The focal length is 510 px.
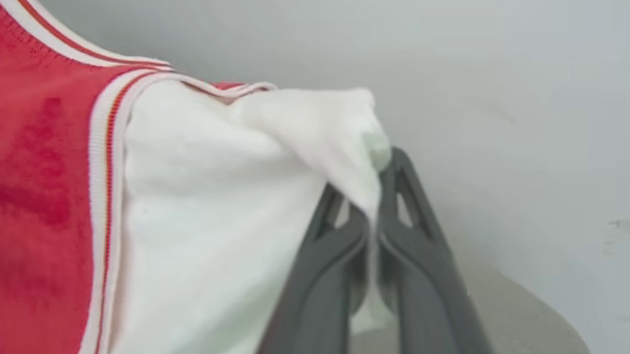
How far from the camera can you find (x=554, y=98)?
0.485 meters

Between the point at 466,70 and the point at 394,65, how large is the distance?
0.257 ft

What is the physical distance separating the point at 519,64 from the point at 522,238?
0.829 ft

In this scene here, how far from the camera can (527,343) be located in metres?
0.451

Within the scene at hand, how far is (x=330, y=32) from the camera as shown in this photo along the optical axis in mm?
539

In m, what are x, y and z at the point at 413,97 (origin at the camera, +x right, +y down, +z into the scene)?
(0.110, -0.090, 0.552)

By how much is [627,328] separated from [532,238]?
20.8cm

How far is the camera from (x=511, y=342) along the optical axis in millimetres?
437

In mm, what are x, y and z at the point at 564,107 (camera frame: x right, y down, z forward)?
(255, -71, 486)

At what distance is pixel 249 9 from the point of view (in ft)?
1.842

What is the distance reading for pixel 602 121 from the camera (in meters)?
0.480

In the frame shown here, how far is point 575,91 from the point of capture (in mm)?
469

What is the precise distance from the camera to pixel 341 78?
575 mm

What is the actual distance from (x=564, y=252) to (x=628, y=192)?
12.6 centimetres

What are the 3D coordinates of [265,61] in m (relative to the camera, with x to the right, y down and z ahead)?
(-0.060, -0.140, 0.601)

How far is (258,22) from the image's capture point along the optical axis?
1.861 ft
